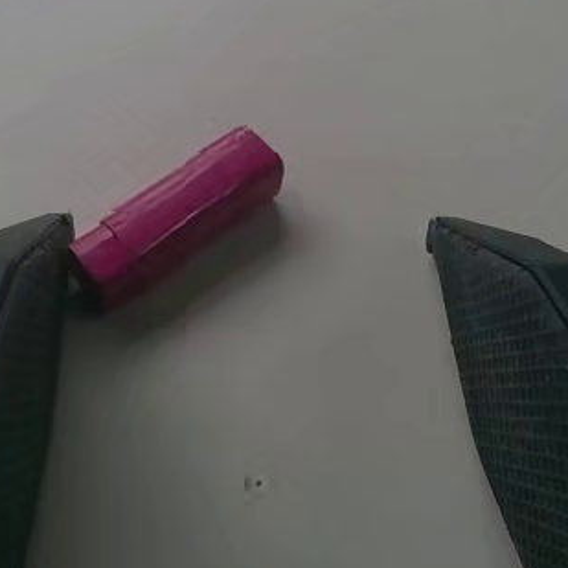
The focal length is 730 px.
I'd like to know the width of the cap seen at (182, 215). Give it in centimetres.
1.1 cm.
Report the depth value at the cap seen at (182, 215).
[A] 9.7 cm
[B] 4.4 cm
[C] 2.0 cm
A
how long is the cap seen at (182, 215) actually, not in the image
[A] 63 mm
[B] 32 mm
B
